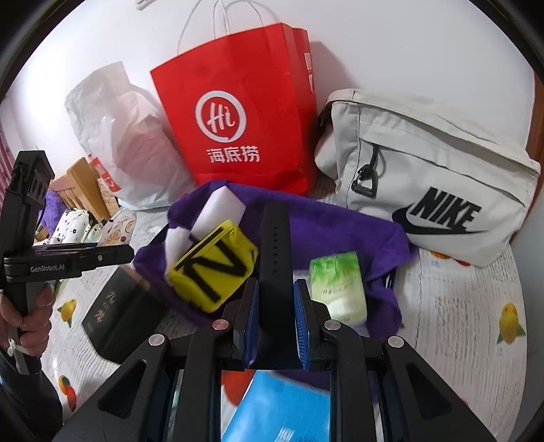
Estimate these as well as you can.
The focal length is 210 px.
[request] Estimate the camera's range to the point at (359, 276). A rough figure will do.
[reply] 20 centimeters.
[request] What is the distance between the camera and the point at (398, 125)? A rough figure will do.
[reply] 18 centimeters.
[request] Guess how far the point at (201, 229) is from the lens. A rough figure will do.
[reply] 26 centimeters.
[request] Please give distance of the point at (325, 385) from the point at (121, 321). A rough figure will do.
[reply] 22 centimeters.
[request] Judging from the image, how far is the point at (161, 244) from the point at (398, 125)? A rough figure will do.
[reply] 36 centimeters.
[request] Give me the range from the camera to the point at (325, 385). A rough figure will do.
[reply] 14 centimeters.
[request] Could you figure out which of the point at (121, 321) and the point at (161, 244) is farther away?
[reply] The point at (161, 244).
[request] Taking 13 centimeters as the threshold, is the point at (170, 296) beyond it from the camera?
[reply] Yes.
